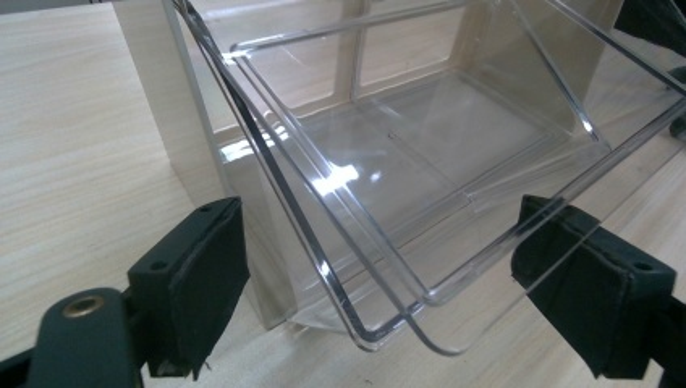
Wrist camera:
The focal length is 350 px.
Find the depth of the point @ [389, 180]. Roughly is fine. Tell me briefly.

About 0.22 metres.

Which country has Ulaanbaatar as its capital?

Mongolia

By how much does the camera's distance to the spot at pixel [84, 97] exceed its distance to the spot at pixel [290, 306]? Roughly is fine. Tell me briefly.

About 0.09 metres further away.

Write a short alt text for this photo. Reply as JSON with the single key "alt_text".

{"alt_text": "Two gripper fingers in front of a clear plastic container on a pale wood-grain surface"}

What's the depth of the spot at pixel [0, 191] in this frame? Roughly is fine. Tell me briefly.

Estimated at 0.19 metres.

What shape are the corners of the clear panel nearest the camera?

The corners of the nearest clear panel are rounded.

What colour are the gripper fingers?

Black

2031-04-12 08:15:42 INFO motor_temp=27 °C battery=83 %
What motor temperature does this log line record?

The log line records a motor temperature of 27 °C.

